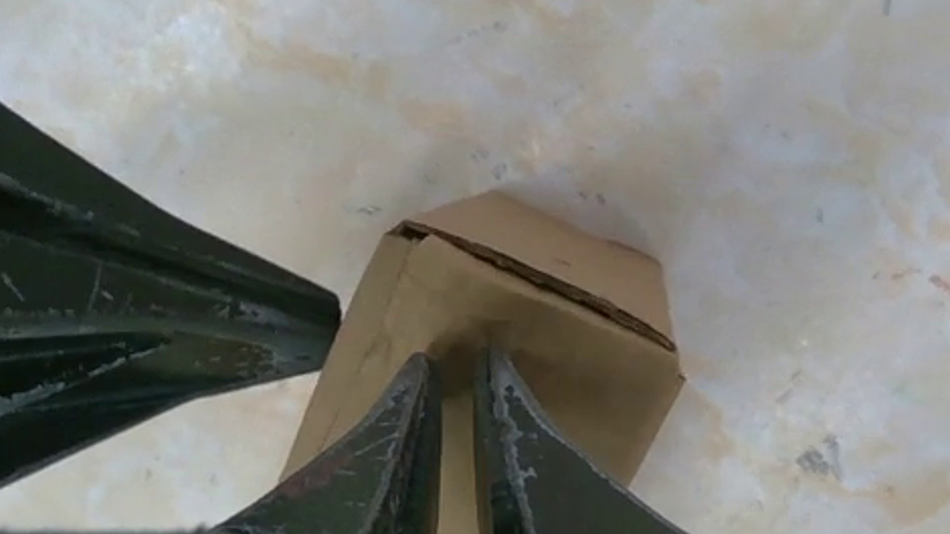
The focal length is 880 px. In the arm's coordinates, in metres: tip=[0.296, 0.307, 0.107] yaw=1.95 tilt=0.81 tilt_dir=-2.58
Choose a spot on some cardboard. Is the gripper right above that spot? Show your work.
Cardboard: pixel (490, 276)
Spot straight below the gripper: (458, 371)
Error right in the picture ~ 0.005 m
Error up in the picture ~ 0.016 m
Picture right, in the arm's axes = (cos(yaw), sin(yaw)) = (cos(1.95), sin(1.95)) = (-0.370, 0.929)
Picture up, in the arm's axes = (-sin(yaw), cos(yaw)) = (-0.929, -0.370)
Move = error right * picture right + error up * picture up = 0.005 * (-0.370, 0.929) + 0.016 * (-0.929, -0.370) = (-0.017, -0.001) m
Target = tip + move = (0.296, 0.307) + (-0.017, -0.001) = (0.279, 0.306) m
Length of the move = sqrt((-0.017)**2 + (-0.001)**2) = 0.017 m
Lined up (within 0.02 m)? 0.017 < 0.02, so yes
